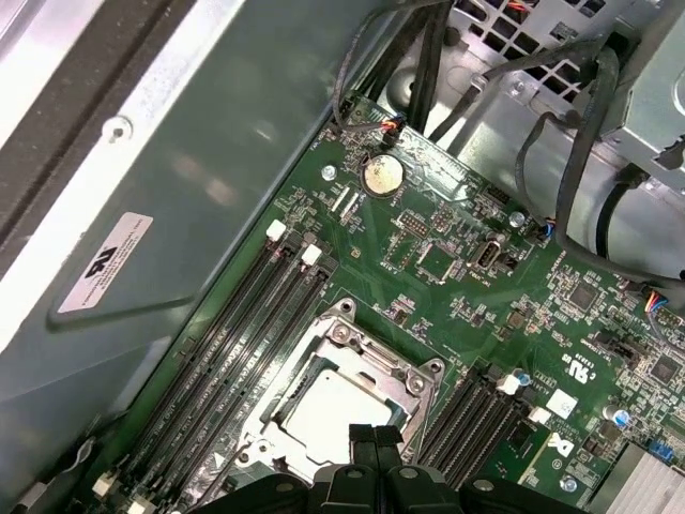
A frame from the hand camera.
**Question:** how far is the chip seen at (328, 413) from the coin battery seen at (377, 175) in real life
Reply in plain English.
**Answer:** Straight-line distance, the coin battery seen at (377, 175) to the chip seen at (328, 413): 122 mm.

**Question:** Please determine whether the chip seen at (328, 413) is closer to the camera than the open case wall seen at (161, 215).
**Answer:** no

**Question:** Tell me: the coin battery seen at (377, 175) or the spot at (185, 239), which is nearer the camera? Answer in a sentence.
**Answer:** Of the coin battery seen at (377, 175) and the spot at (185, 239), the shallower in depth is the spot at (185, 239).

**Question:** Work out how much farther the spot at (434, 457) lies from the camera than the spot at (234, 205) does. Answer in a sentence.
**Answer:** Relative to the camera, the spot at (434, 457) is deeper than the spot at (234, 205) by 37 mm.

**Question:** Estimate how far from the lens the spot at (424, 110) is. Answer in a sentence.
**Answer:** From the viewpoint of this photo, the spot at (424, 110) is 230 mm away.

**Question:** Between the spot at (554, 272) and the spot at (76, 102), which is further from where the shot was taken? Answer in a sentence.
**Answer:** Measured from the camera, the farther of the spot at (76, 102) and the spot at (554, 272) is the spot at (554, 272).

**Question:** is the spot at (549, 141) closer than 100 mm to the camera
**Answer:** no

